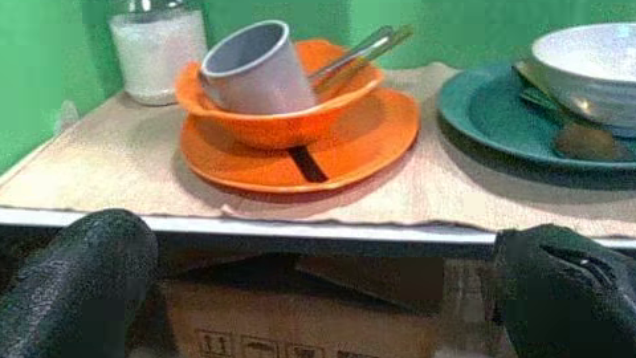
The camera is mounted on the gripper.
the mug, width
8.1 centimeters
